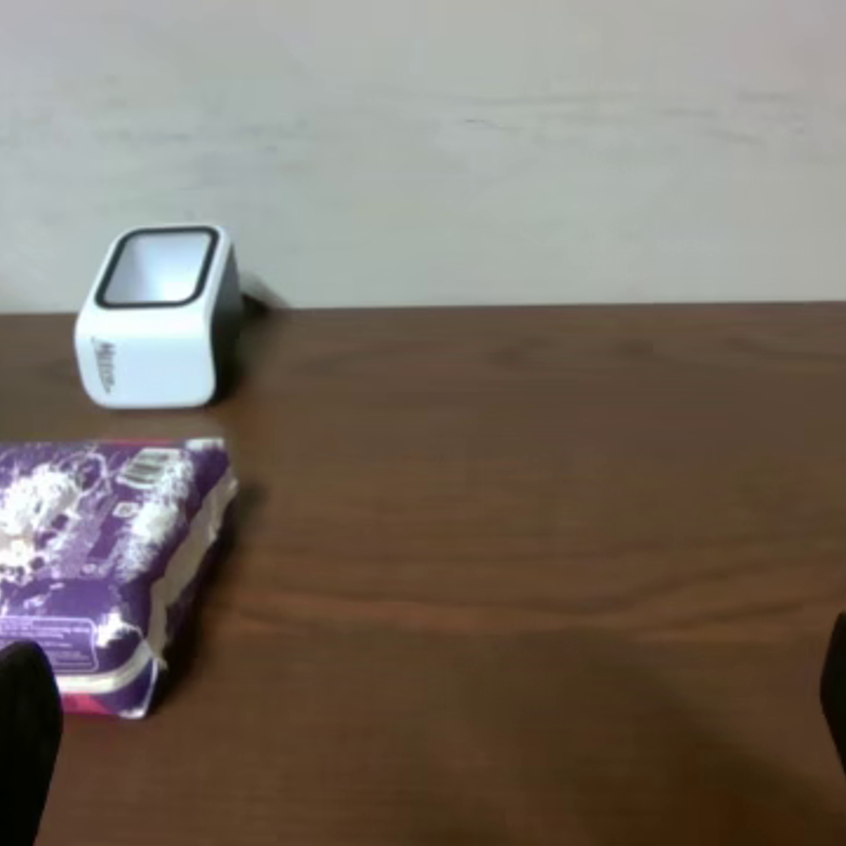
The side-to-side move that centers the gripper on the barcode at pixel x=153, y=461 is one hundred twenty-one millimetres left.
The barcode at pixel x=153, y=461 has a depth from the camera of three hundred forty-two millimetres.
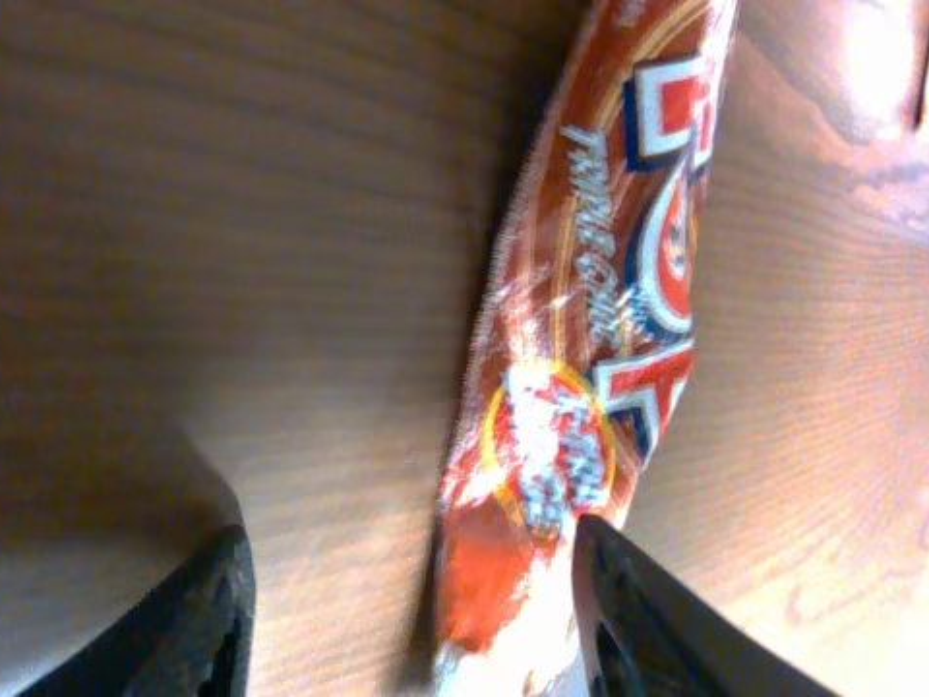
The side-to-side move that centers the gripper on the red wrapper at pixel x=583, y=332 is thirty-two millimetres right.
The red wrapper at pixel x=583, y=332 has a depth from the camera of one hundred ten millimetres.
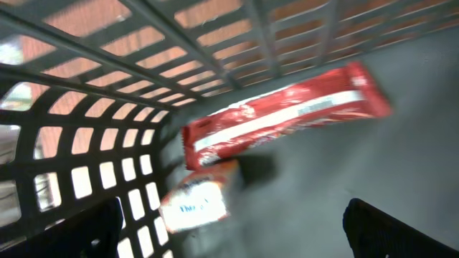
The side-to-side move that centers the gripper on the red wrapper at pixel x=338, y=97 is eighty-four millimetres right.
The red wrapper at pixel x=338, y=97 has a depth from the camera of one hundred eighty millimetres.
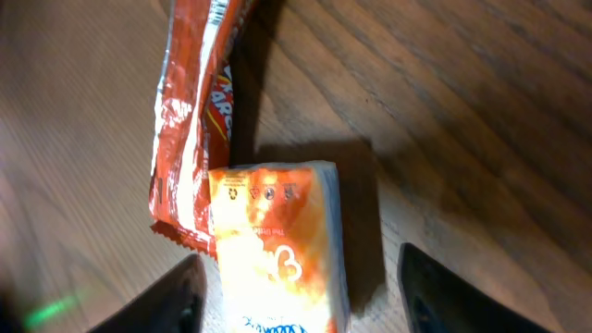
The side-to-side move that centers the gripper on the red wrapper at pixel x=194, y=105 is forty-two millimetres left.
The barcode at pixel x=216, y=19 has a depth from the camera of one hundred sixteen millimetres.
